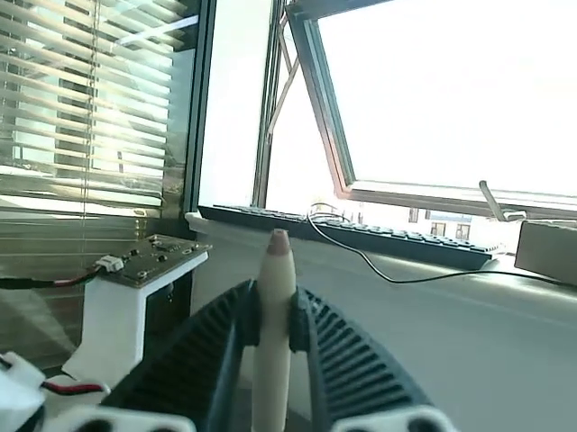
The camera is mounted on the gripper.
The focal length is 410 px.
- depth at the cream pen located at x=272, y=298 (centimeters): 12
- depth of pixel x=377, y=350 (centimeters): 10
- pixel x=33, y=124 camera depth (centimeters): 61
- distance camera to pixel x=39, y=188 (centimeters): 62
